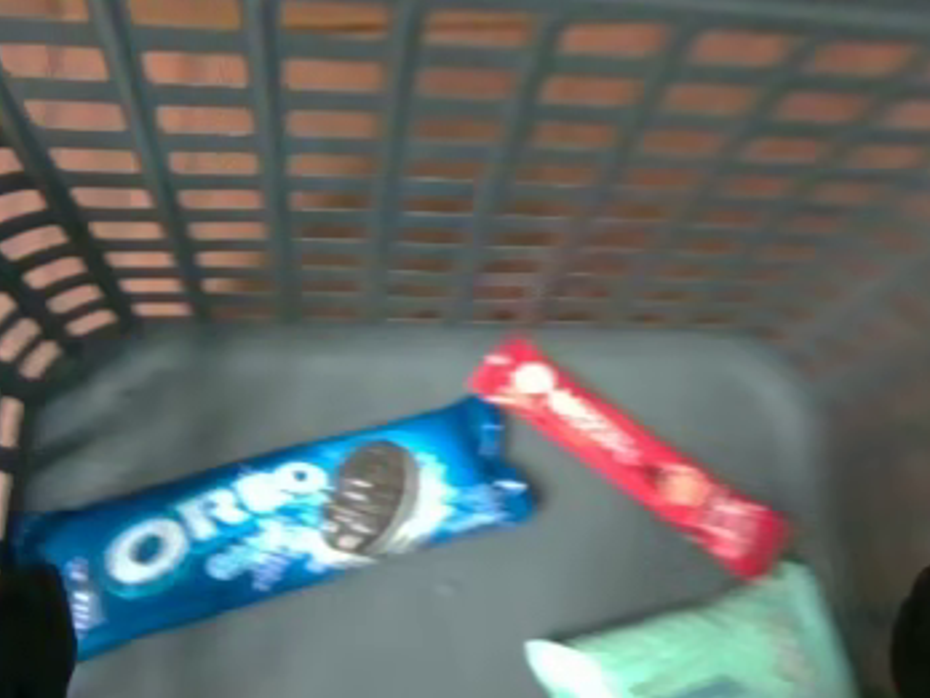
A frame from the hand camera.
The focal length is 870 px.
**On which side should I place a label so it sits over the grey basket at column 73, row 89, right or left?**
Left.

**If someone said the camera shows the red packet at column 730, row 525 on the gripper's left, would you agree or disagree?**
Disagree.

